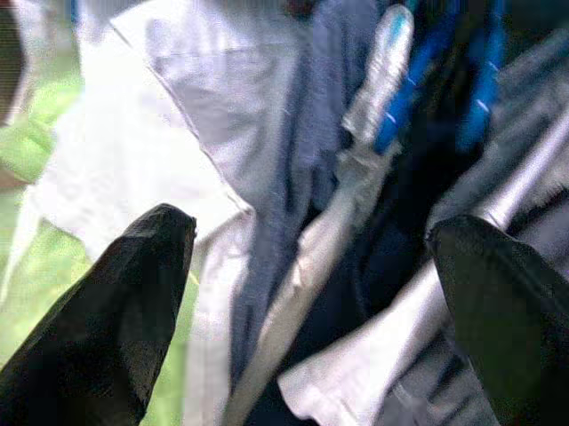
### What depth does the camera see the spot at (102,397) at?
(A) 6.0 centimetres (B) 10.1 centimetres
A

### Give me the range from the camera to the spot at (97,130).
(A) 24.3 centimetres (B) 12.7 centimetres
A

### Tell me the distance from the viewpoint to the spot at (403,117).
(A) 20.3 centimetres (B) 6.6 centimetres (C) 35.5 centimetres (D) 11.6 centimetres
A

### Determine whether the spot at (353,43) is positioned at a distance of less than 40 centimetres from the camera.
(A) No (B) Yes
B

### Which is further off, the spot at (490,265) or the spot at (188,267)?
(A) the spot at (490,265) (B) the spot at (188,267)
B

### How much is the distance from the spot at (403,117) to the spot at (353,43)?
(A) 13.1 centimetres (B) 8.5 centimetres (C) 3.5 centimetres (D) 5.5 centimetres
D

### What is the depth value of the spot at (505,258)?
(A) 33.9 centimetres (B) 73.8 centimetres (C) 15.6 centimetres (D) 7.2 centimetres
D

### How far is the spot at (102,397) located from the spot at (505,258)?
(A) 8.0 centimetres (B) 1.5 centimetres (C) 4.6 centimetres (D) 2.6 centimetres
A

